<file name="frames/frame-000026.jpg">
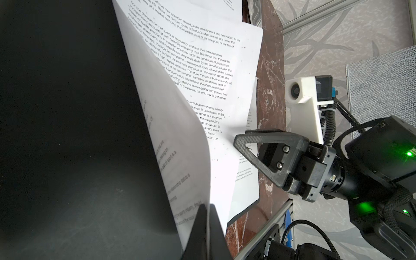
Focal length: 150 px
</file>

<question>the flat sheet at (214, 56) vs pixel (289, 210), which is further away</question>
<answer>Pixel (289, 210)</answer>
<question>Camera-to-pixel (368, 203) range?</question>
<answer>About 7.6 inches</answer>
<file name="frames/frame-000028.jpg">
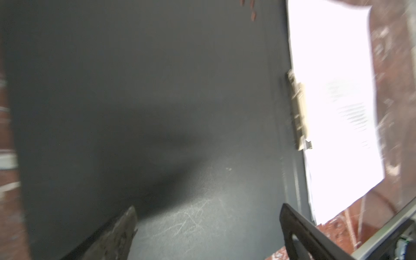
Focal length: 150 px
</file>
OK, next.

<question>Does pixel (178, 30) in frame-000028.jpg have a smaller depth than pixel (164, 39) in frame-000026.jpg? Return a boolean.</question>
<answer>True</answer>
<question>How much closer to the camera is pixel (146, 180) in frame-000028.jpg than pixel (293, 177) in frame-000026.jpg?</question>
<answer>2.2 inches</answer>
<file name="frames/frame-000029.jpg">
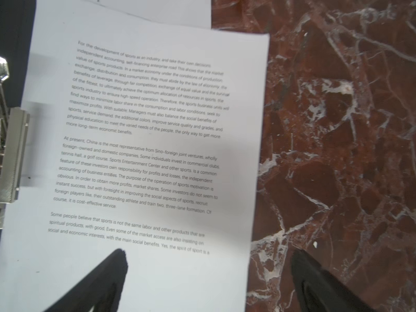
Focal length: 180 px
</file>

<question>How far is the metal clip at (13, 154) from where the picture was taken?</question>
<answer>About 5.3 inches</answer>
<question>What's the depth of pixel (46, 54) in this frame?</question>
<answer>About 6.3 inches</answer>
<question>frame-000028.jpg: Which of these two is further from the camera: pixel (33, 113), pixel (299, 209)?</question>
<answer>Pixel (299, 209)</answer>
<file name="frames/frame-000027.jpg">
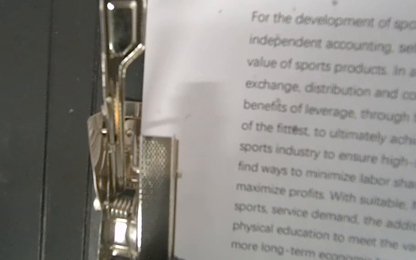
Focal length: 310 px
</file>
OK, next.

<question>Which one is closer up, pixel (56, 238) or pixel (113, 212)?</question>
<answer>Pixel (113, 212)</answer>
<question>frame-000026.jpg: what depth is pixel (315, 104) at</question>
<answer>About 7.1 inches</answer>
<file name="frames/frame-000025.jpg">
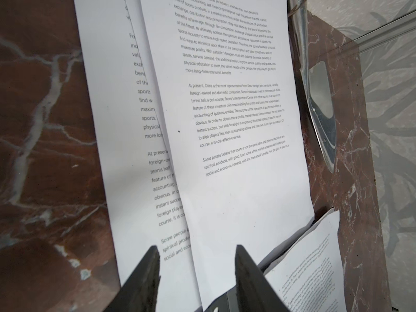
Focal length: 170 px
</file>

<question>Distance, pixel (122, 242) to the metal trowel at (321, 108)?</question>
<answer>About 12.6 inches</answer>
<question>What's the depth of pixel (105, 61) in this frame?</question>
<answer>About 4.6 inches</answer>
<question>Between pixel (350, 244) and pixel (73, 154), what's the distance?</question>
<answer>About 18.7 inches</answer>
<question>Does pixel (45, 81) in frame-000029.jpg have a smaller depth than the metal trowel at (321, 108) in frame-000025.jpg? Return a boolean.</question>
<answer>True</answer>
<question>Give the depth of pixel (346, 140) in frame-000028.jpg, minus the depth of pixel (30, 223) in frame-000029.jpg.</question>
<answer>3.3 inches</answer>
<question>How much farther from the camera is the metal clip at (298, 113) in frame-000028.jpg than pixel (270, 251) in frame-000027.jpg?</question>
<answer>2.9 inches</answer>
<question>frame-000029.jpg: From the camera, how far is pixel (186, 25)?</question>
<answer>About 7.6 inches</answer>
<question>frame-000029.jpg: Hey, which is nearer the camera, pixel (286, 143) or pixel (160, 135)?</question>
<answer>Pixel (160, 135)</answer>
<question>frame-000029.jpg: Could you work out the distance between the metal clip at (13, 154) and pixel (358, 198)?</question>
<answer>About 14.7 inches</answer>
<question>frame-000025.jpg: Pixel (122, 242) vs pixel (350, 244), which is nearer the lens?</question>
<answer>Pixel (122, 242)</answer>
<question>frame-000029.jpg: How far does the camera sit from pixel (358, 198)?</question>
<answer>About 9.4 inches</answer>
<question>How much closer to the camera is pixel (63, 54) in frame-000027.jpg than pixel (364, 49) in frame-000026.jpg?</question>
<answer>16.0 inches</answer>
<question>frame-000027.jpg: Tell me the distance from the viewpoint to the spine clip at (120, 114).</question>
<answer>About 3.9 inches</answer>
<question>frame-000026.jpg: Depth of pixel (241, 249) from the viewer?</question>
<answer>About 12.2 inches</answer>
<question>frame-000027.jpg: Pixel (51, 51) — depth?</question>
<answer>About 4.4 inches</answer>
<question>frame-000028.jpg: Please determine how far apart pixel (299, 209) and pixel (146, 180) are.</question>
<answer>About 7.7 inches</answer>
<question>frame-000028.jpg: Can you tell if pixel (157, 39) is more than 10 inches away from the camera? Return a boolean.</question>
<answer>False</answer>
